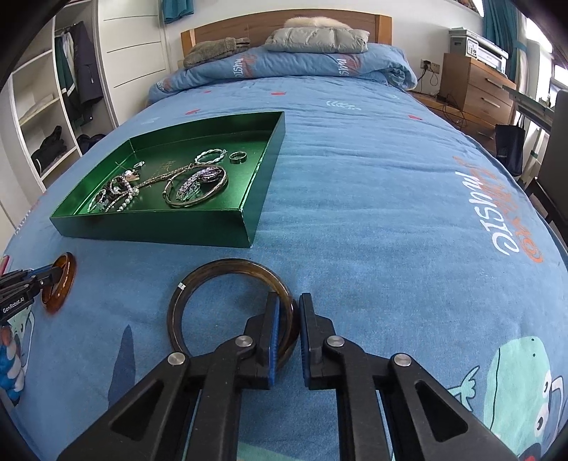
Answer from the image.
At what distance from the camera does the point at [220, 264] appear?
132 mm
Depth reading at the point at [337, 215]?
170 mm
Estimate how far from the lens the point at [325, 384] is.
63 mm
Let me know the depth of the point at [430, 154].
251 mm
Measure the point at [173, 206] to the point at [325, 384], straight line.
190 mm
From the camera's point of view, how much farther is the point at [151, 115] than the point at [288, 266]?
449 mm
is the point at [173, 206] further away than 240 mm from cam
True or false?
False
